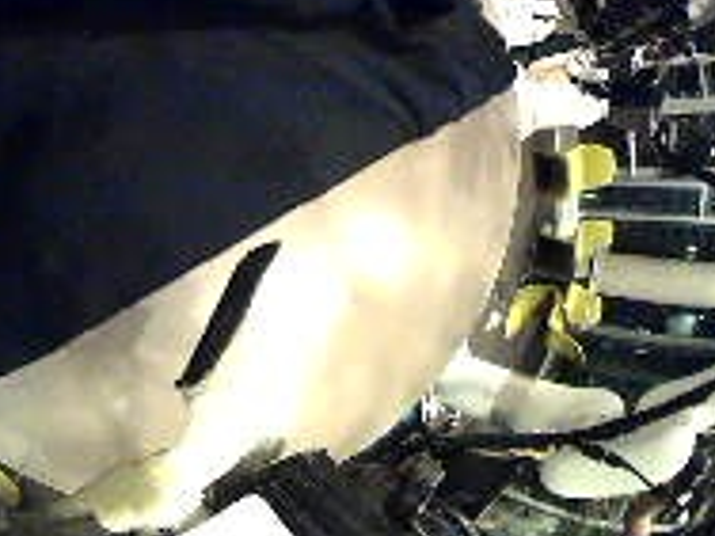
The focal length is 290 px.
quick check: the spot at pixel column 93, row 237 or the spot at pixel column 564, row 39 closer to cam? spot at pixel column 93, row 237
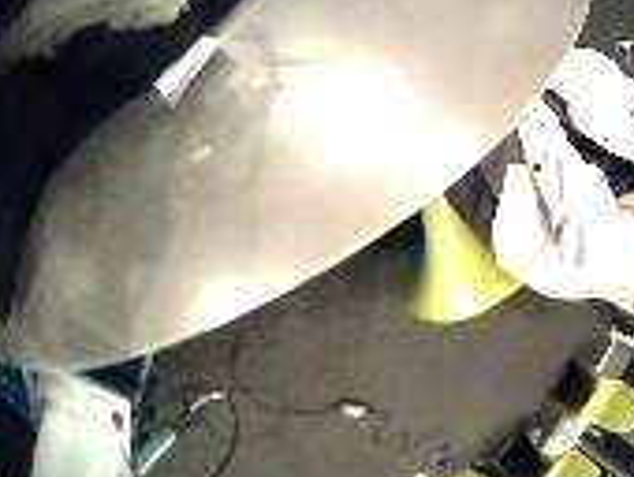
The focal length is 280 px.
quick check: the spot at pixel column 606, row 441 or the spot at pixel column 214, row 430 closer to cam? spot at pixel column 214, row 430
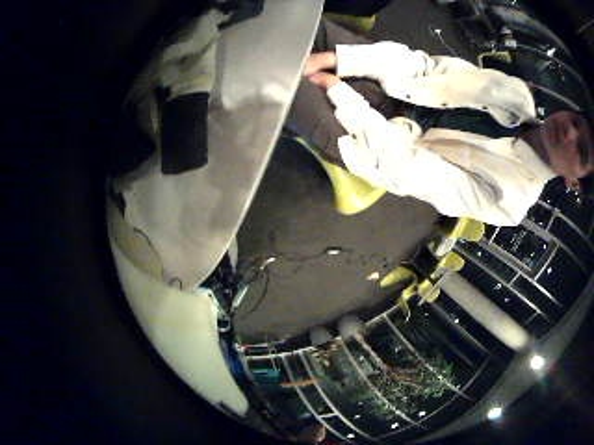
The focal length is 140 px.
quick check: the spot at pixel column 422, row 279 or the spot at pixel column 357, row 125 closer to cam? spot at pixel column 357, row 125
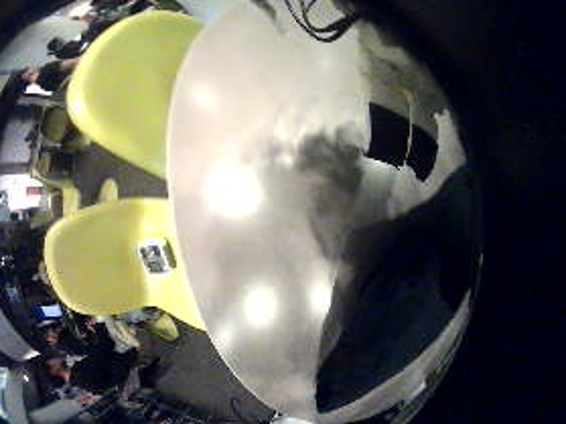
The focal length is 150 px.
quick check: the spot at pixel column 276, row 177 or the spot at pixel column 183, row 301 closer to cam? spot at pixel column 276, row 177
